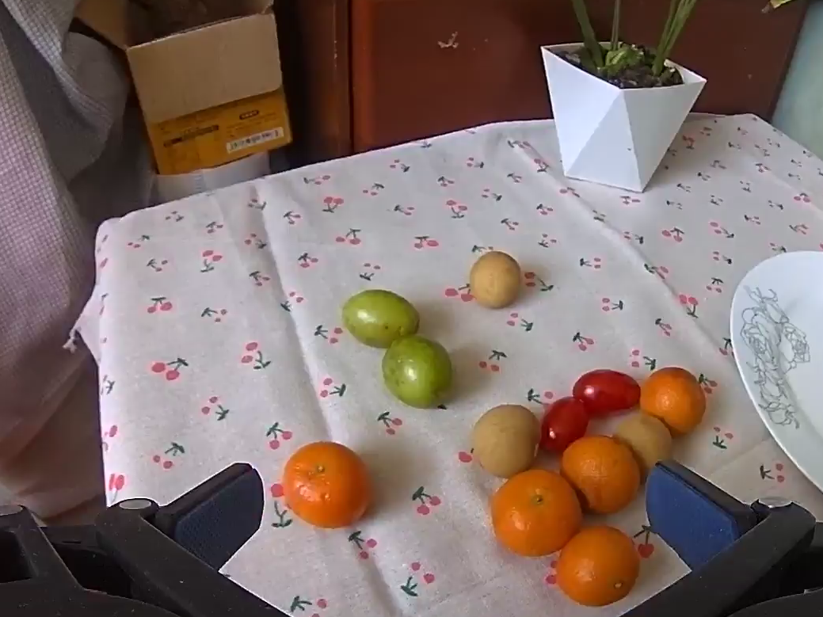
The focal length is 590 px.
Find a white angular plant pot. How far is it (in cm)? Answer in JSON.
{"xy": [615, 134], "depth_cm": 35.9}
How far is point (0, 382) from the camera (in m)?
0.39
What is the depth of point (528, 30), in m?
0.38
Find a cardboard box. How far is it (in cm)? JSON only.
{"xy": [197, 37], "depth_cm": 40.1}
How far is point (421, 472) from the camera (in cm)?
23.4
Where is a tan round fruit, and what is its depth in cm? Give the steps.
Location: (496, 273)
Opposite edges: (495, 251), (495, 308)
Apparent size = 308 - 251 = 57 px
True size ≈ 2.9 cm
Distance = focal length × true size / apparent size = 590 × 2.9 / 57 = 30.0 cm
